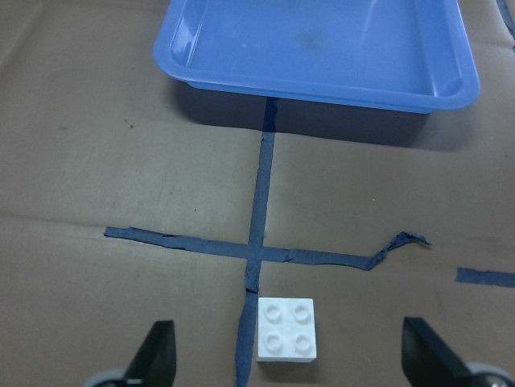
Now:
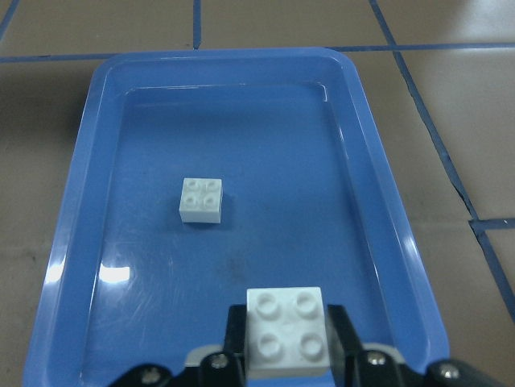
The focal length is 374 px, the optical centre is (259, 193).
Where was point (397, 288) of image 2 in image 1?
[443, 64]
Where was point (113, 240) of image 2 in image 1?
[215, 8]
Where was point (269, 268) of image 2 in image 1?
[337, 45]
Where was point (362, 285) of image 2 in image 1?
[413, 67]
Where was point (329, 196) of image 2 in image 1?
[396, 12]
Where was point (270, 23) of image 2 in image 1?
out of view
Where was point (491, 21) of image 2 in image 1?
out of view
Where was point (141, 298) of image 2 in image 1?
[233, 43]
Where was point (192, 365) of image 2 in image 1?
on the gripper
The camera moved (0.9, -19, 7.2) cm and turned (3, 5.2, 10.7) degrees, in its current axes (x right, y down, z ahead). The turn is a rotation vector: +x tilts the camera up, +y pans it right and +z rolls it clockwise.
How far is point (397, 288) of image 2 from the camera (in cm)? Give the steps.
Same point in image 1: (443, 64)
Lens distortion: small
With the camera's turn undone = (443, 64) rotated by (-3, -5.2, -10.7) degrees = (376, 63)
Disparity in y = 63 - 288 = -225 px
Pixels from centre = 63 - 193 = -130 px
Depth = (focal length × move down - pixels from centre × move ahead) / disparity = (374 × (-19) - (-130) × 7.2) / (-225) = (-7106 - (-936)) / (-225) = -6170 / (-225) = 27.4 cm
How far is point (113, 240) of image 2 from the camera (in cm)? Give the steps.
Same point in image 1: (215, 8)
Lens distortion: small
With the camera's turn undone = (215, 8) rotated by (-3, -5.2, -10.7) degrees = (150, 43)
Disparity in y = 43 - 240 = -197 px
Pixels from centre = 43 - 193 = -150 px
Depth = (focal length × move down - pixels from centre × move ahead) / disparity = (374 × (-19) - (-150) × 7.2) / (-197) = (-7106 - (-1080)) / (-197) = -6026 / (-197) = 30.6 cm
